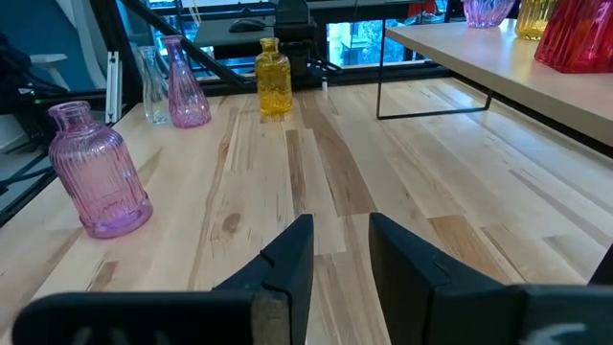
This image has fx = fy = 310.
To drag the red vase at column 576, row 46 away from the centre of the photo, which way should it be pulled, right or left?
Right.
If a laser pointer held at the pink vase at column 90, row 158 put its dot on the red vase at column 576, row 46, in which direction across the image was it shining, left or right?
Right.
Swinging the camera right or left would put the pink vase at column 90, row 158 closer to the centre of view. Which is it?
Left.
